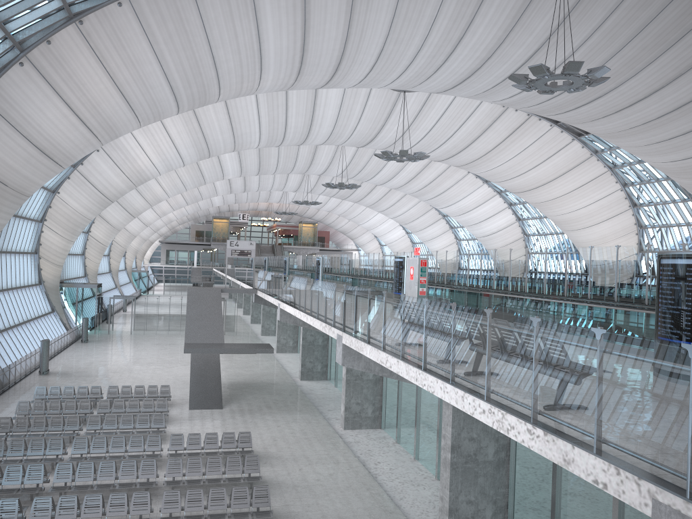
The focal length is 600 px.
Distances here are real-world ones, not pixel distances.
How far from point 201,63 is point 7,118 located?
8194mm

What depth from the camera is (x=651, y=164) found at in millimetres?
41288

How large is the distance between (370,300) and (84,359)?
31.1 m

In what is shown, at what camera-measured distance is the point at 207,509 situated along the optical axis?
611 inches

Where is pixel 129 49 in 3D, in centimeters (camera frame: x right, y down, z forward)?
(-876, -849, 2424)

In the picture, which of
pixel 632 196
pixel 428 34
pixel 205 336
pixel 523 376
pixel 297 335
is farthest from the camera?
pixel 632 196

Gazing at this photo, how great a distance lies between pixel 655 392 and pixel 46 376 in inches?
1295

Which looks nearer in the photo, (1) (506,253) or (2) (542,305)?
(2) (542,305)

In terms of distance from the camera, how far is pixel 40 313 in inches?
1618

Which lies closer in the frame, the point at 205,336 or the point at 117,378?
the point at 205,336

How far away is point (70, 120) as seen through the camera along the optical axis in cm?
2580

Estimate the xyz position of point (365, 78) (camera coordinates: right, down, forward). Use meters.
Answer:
(1.04, -9.80, 32.48)

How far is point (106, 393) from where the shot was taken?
92.3ft

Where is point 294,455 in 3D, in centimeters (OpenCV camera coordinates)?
(-174, 660, 2021)

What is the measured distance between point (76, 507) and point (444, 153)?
4349 centimetres

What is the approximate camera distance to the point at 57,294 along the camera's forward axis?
149 ft

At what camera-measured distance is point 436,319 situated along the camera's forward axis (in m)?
8.36

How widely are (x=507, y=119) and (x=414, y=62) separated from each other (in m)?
18.4

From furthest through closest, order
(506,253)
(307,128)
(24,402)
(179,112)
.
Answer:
(307,128), (179,112), (24,402), (506,253)

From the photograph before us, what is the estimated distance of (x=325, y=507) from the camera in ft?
52.3

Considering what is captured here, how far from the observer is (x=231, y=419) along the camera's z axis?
24.3 m

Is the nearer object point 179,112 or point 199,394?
point 199,394

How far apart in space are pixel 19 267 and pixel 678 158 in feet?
138
